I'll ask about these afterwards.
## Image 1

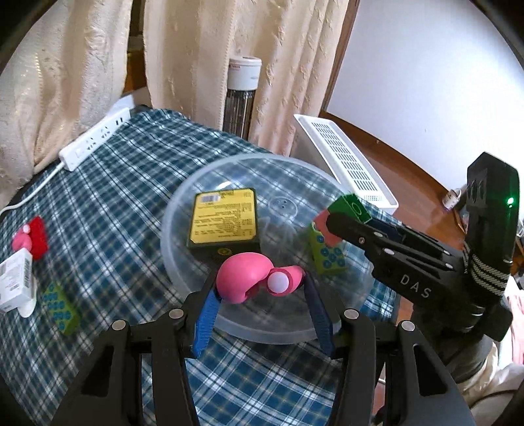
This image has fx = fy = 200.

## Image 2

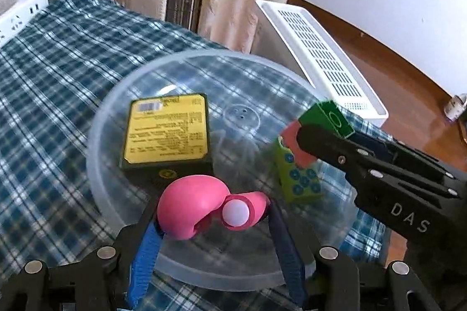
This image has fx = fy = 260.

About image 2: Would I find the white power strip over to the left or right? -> left
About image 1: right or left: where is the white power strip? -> left
